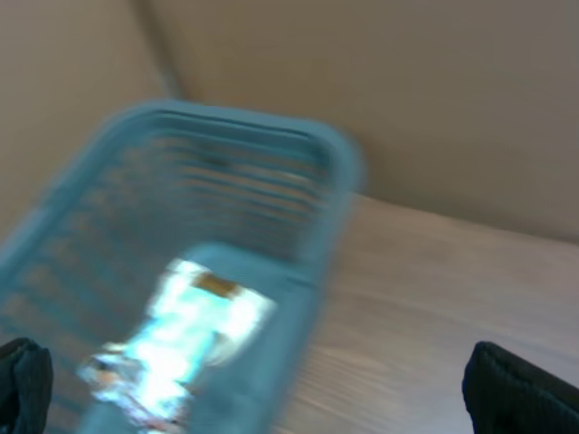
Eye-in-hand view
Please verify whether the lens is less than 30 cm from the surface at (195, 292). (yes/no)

no

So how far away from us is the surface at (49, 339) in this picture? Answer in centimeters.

around 44.8 cm

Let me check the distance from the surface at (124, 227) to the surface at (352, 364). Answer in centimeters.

around 34.2 cm

